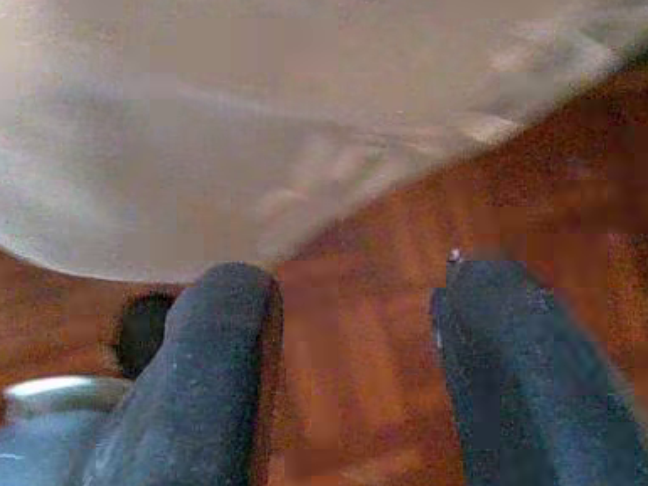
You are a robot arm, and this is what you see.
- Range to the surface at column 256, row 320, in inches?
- The camera is 3.1 inches from the surface at column 256, row 320.
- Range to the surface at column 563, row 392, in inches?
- The camera is 2.5 inches from the surface at column 563, row 392.
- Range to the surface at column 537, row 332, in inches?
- The camera is 2.8 inches from the surface at column 537, row 332.
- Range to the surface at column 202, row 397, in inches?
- The camera is 2.5 inches from the surface at column 202, row 397.
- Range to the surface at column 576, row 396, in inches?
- The camera is 2.4 inches from the surface at column 576, row 396.
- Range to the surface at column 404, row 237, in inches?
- The camera is 26.4 inches from the surface at column 404, row 237.
